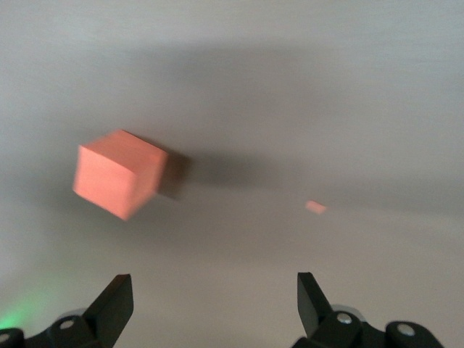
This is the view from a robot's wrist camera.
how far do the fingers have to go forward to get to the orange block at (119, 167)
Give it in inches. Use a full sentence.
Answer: The remaining forward travel before the fingers are even with the orange block at (119, 167) is 3.8 inches.
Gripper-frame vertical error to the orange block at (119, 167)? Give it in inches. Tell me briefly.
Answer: It's 2.2 inches up in the gripper's frame.
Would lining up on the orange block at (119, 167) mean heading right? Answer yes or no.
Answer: No.
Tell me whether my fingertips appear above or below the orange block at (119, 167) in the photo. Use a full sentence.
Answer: The fingertips appear below the orange block at (119, 167) in the photo.
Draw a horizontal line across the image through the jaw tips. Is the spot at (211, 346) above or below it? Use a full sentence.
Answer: In the image, the spot at (211, 346) is below the jaw tips.
